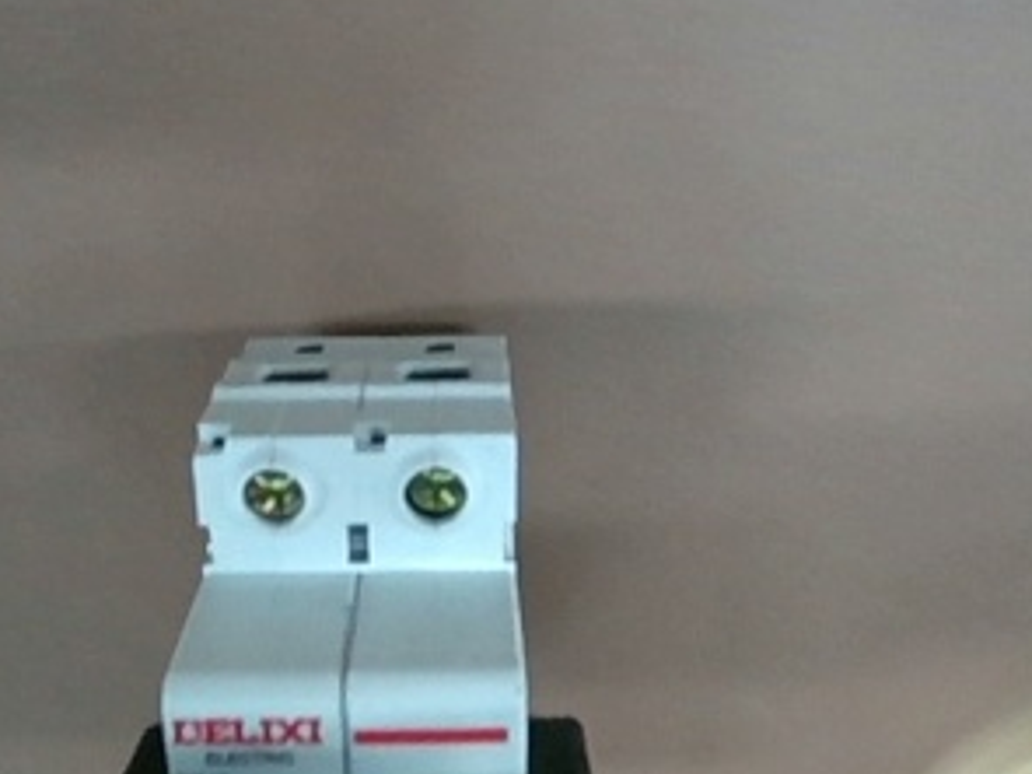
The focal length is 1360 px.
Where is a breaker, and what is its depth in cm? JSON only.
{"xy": [344, 705], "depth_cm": 13.2}
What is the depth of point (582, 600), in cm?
21.5
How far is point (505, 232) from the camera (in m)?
0.20
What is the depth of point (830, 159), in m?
0.19
